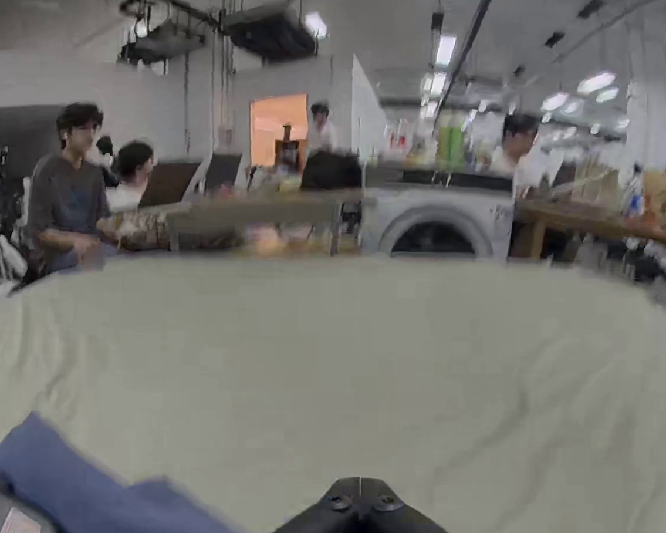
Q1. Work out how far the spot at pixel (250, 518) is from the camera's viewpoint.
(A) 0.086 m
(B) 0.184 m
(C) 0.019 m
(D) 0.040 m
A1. B

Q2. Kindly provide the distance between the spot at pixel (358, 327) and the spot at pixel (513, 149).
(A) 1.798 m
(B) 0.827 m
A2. A

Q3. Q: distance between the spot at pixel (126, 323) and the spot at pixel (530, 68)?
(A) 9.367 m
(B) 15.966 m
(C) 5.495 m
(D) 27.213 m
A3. A

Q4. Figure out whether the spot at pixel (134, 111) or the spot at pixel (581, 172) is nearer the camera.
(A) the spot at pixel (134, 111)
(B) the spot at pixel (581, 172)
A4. B

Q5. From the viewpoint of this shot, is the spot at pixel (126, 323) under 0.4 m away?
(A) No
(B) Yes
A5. A

